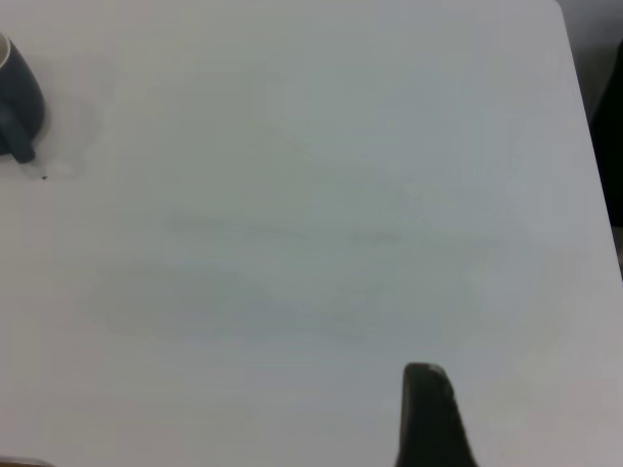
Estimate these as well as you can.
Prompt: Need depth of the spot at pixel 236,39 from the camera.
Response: 0.656 meters

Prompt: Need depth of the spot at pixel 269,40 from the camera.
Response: 0.658 meters

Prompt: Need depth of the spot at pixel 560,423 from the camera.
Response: 0.462 meters

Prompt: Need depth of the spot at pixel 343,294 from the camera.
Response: 0.506 meters

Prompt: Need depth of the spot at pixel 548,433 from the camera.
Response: 0.458 meters

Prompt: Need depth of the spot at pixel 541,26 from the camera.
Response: 0.693 meters

